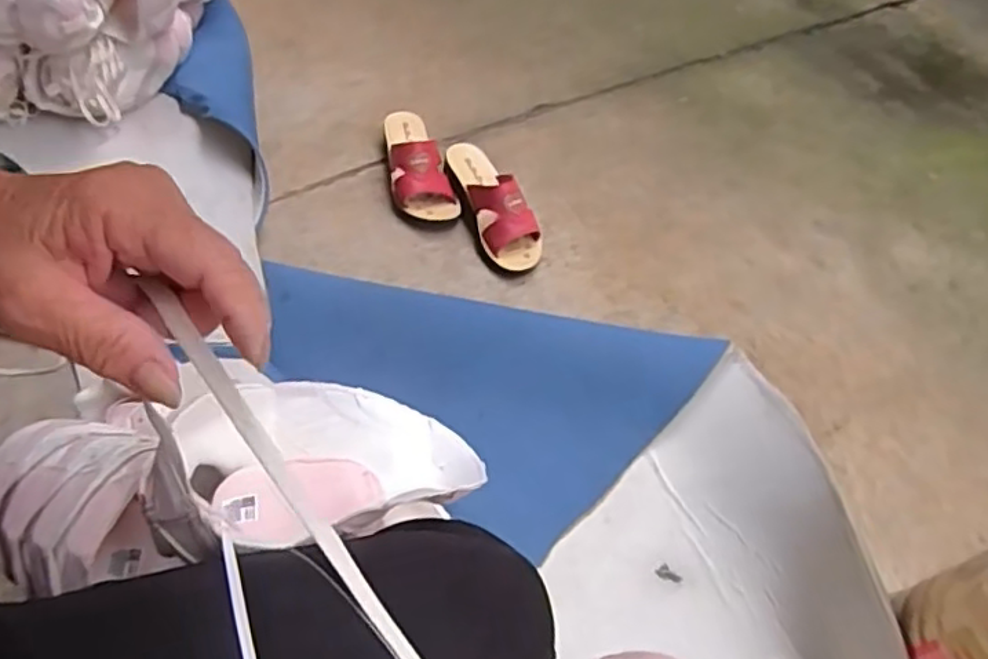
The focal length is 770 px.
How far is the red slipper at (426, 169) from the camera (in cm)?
114.8
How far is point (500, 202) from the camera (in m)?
1.063
